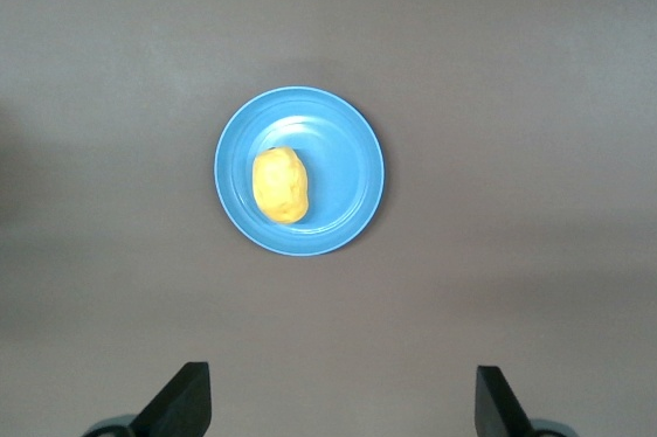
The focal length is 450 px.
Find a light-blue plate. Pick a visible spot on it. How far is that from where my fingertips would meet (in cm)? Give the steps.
Where the fingertips would meet: at (347, 374), depth ≈ 16.4 cm
Light-blue plate: at (305, 119), depth ≈ 53.4 cm
Forward = object depth − fingertip depth = 53.4 − 16.4 = 37.0 cm
Right of the fingertips ≈ -7.3 cm
Down from the fingertips ≈ -16.6 cm
Total distance = √(forward² + right² + down²) = √(37.0² + (-7.3)² + (-16.6)²) = 41.2 cm
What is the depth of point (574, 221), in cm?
55.3
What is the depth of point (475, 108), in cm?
53.4
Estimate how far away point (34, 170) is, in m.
0.557
